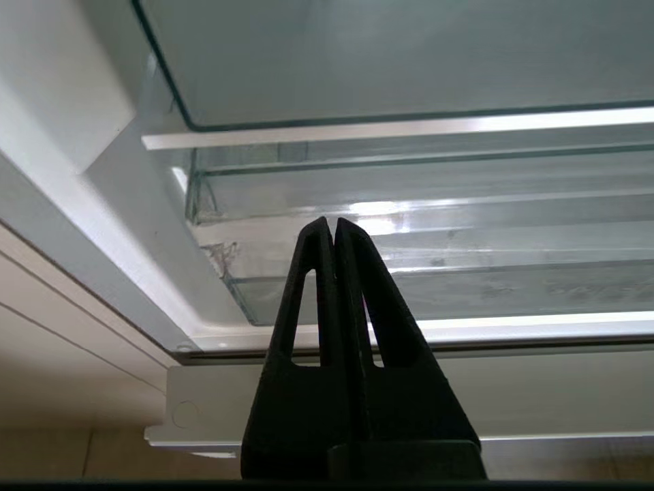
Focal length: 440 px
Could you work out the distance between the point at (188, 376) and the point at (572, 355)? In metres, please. 0.287
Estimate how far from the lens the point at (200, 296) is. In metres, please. 0.272
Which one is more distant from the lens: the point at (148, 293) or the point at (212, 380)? point at (212, 380)
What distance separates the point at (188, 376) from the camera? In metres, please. 0.332
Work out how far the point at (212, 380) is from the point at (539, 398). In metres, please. 0.238
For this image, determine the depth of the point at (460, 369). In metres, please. 0.319
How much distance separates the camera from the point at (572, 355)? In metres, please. 0.330
